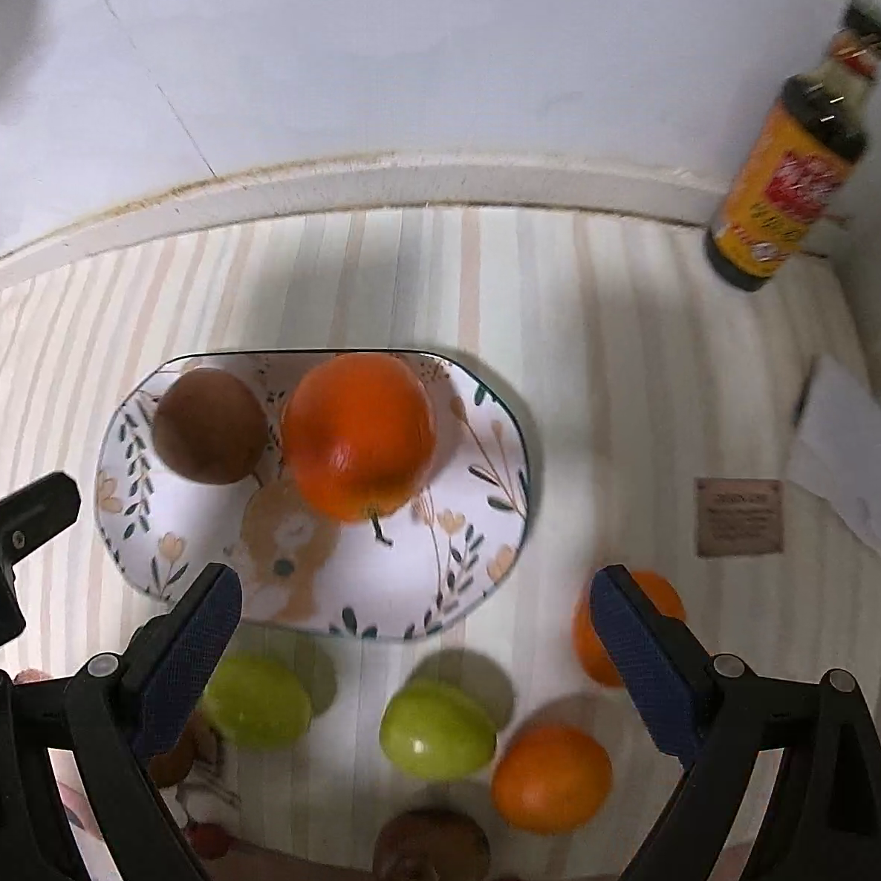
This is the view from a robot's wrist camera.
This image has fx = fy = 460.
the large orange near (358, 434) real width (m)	0.071
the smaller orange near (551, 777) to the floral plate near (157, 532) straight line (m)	0.270
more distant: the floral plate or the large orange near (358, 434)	floral plate
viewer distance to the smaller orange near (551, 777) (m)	0.173
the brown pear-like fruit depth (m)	0.219
